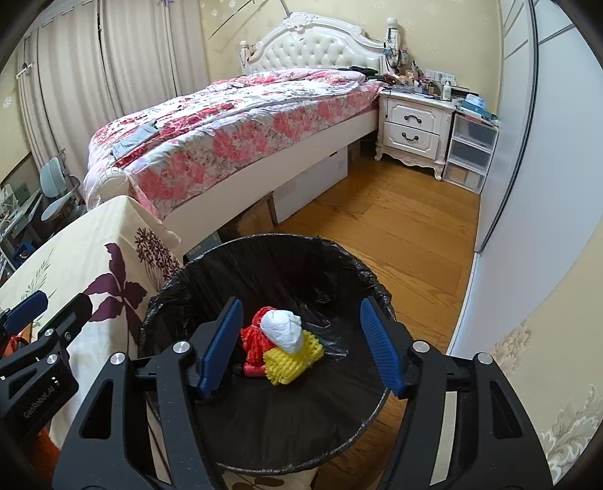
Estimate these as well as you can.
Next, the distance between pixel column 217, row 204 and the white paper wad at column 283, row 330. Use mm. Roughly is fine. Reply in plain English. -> That's roughly 648 mm.
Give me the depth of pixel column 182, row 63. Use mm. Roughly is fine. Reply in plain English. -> Pixel column 182, row 63 sits about 1986 mm away.
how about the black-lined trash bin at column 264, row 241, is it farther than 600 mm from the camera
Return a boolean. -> False
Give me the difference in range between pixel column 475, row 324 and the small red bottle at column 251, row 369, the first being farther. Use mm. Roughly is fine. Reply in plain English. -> It's 296 mm deeper.
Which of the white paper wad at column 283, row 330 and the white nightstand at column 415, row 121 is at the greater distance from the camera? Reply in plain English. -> The white nightstand is further away.
